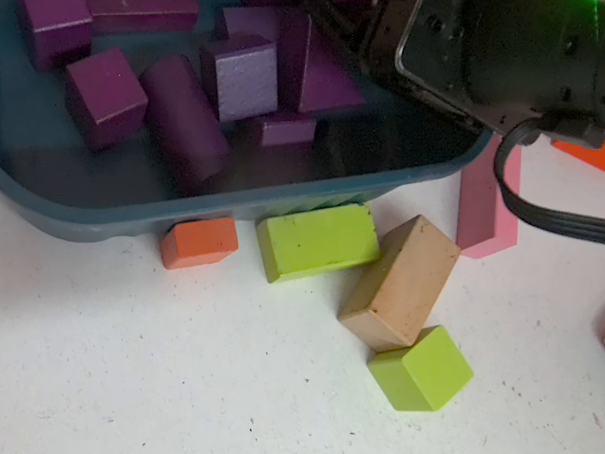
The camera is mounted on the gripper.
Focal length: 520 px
I'm trying to figure out if the spot at pixel (435, 76) or the spot at pixel (598, 423) is closer to the camera. Which?
Options: the spot at pixel (598, 423) | the spot at pixel (435, 76)
=> the spot at pixel (435, 76)
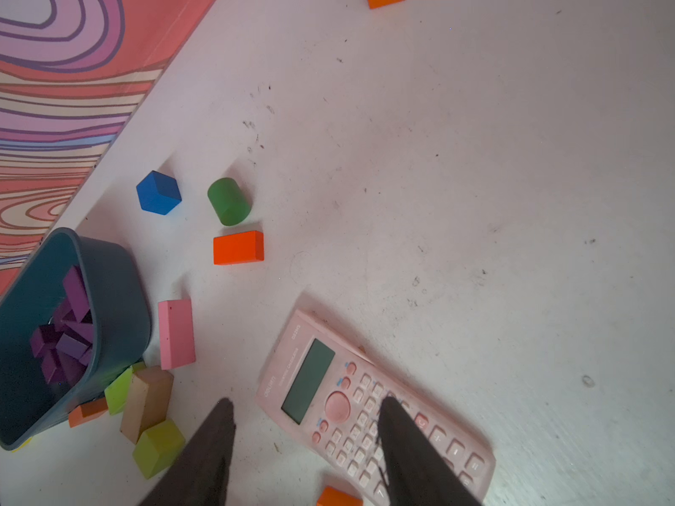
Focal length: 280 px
I'm trying to figure out if the spot at pixel (326, 170) or the spot at pixel (437, 290) is closer to the camera. Which?
Options: the spot at pixel (437, 290) | the spot at pixel (326, 170)
=> the spot at pixel (437, 290)
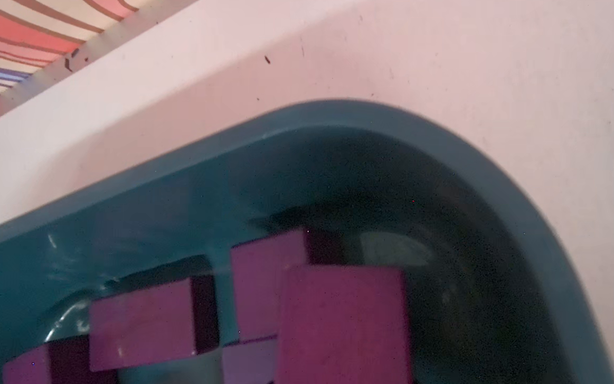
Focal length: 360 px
I'm trying to figure out if the spot at pixel (210, 192) or the spot at pixel (203, 278) is closer to the camera. Which?
Options: the spot at pixel (203, 278) | the spot at pixel (210, 192)
=> the spot at pixel (210, 192)
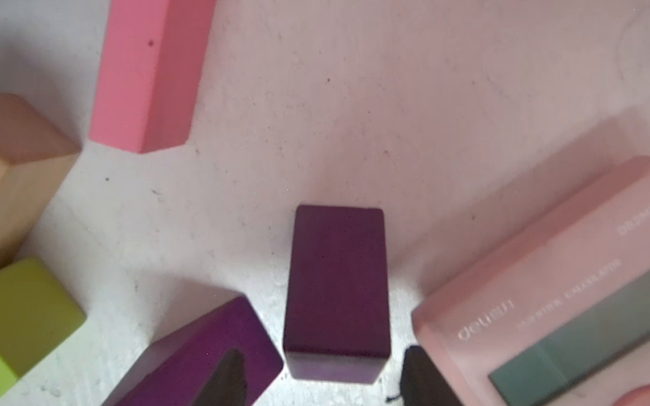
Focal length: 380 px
I'm trying to figure out if the spot at pixel (414, 381) or the spot at pixel (85, 121) is closer to the camera. Which?
Options: the spot at pixel (414, 381) | the spot at pixel (85, 121)
=> the spot at pixel (414, 381)
